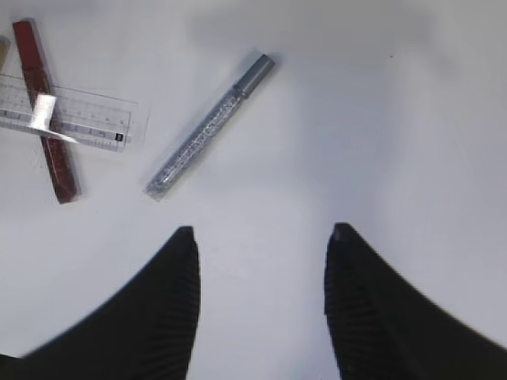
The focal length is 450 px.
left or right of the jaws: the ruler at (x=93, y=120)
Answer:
Left.
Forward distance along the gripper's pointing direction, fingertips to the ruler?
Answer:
0.205 metres.
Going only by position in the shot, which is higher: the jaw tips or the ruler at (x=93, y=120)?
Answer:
The ruler at (x=93, y=120).
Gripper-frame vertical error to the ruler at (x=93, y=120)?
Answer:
0.046 metres down.
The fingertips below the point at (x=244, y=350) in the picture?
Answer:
No.
